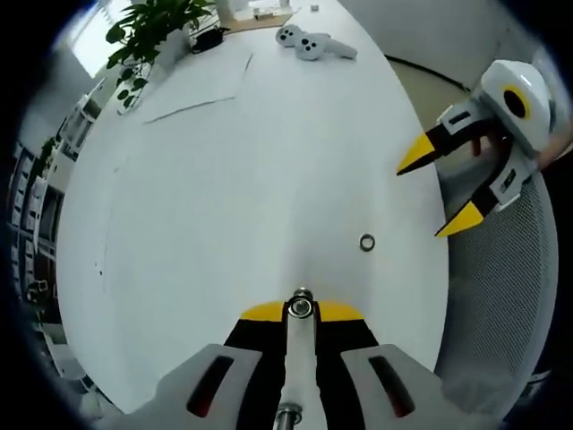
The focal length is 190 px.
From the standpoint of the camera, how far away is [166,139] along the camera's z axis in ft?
0.877

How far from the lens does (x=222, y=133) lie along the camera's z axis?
0.256m

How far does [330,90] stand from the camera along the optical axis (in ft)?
0.882

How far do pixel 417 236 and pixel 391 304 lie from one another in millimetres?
89

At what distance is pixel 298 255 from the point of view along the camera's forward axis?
205 millimetres

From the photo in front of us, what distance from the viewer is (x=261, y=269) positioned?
204mm

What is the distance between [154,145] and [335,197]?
342 mm

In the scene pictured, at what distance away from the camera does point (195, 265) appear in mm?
208

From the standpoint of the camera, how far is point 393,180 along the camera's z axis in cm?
22.1

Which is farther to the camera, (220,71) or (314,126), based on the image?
(220,71)

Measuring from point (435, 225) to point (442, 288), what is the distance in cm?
8.6

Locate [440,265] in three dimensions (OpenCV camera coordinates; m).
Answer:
(0.186, 0.061, 0.190)

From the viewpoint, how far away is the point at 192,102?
285 millimetres

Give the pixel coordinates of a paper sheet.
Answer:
(192, 85)

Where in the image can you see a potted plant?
(143, 35)

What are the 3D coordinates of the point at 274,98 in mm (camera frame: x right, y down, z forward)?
(-38, -198, 269)

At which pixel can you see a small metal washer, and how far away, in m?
[300,307], 0.124 m

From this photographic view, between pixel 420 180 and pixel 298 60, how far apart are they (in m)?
0.341

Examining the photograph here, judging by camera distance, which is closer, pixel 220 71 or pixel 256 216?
pixel 256 216

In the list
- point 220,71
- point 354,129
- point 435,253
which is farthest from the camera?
point 220,71

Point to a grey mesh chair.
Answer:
(501, 305)
